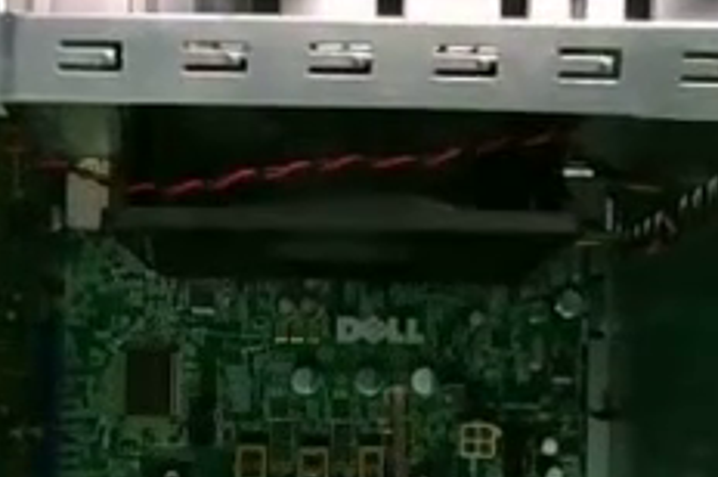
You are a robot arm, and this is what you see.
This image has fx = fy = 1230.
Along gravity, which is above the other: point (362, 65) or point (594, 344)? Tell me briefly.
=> It's point (362, 65).
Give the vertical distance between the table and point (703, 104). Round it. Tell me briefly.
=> It's 16 centimetres up.
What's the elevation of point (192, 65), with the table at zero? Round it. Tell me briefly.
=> Its height is 16 centimetres.
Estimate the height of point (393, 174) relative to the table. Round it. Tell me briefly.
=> It's 15 centimetres up.
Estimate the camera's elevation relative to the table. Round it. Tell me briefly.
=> The camera is at 37 centimetres.
